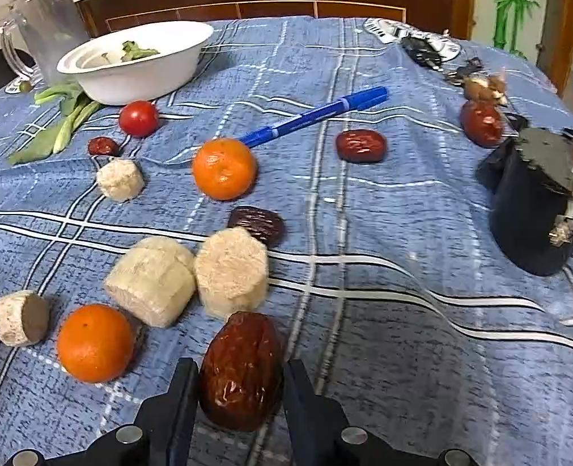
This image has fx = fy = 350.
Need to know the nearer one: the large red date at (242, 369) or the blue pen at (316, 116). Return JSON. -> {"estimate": "large red date"}
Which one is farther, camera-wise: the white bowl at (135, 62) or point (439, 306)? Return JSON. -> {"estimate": "white bowl at (135, 62)"}
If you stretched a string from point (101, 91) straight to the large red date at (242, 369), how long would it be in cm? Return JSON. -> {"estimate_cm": 27.5}
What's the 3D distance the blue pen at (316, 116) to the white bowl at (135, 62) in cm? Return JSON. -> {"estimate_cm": 14.4}
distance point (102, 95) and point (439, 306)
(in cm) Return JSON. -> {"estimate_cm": 30.4}
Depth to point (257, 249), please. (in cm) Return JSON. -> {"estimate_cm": 14.0}
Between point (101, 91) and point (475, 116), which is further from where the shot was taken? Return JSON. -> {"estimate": "point (101, 91)"}
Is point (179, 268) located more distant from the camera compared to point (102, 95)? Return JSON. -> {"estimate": false}
